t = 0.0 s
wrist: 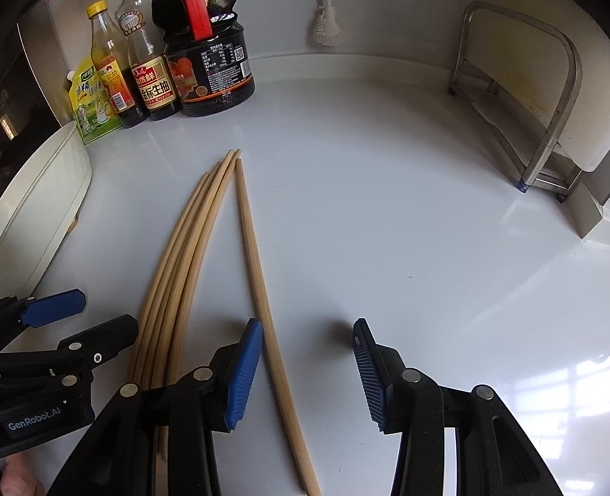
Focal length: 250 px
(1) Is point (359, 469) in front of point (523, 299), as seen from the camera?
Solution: Yes.
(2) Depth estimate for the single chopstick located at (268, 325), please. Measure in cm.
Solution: 12.8
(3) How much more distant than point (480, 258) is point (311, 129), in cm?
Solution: 8.7
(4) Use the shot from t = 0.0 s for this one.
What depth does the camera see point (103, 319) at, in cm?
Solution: 13.5
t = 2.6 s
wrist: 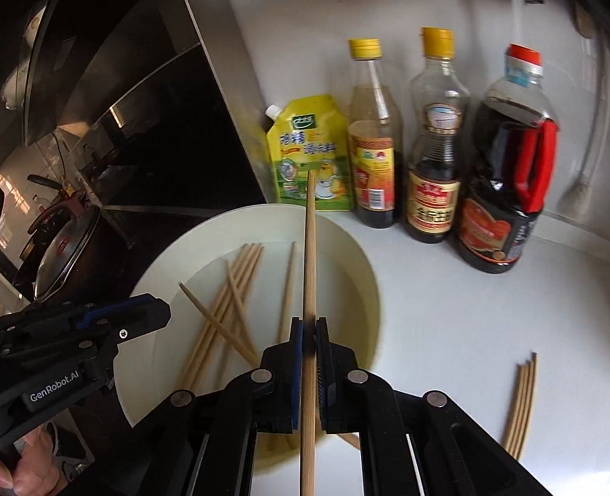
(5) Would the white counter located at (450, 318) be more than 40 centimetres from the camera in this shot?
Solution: No.
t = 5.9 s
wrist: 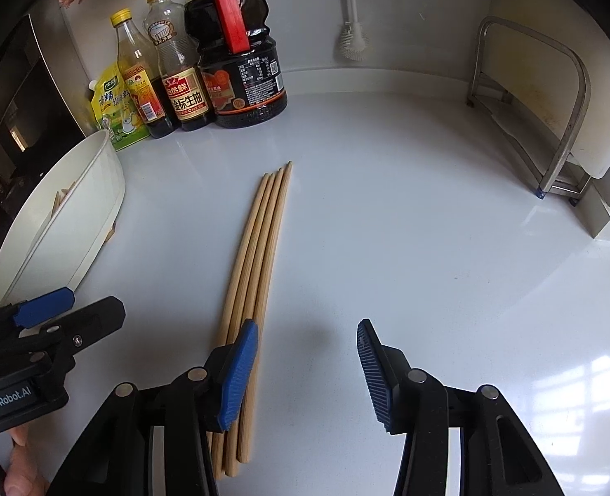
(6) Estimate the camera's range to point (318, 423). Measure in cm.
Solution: 11.1
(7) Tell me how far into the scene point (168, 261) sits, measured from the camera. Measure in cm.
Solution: 18.8
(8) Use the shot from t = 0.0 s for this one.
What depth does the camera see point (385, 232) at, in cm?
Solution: 15.7
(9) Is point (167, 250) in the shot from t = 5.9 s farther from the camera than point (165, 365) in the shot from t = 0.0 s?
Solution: Yes.
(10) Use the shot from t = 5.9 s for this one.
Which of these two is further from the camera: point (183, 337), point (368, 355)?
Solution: point (183, 337)
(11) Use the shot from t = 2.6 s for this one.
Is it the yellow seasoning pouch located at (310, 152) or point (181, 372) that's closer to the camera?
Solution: point (181, 372)
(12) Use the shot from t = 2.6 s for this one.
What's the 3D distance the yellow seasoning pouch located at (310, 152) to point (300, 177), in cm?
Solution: 4.3
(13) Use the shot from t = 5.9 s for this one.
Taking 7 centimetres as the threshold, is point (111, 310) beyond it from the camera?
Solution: Yes.
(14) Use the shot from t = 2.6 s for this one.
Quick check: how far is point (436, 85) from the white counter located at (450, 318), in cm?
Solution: 23.8
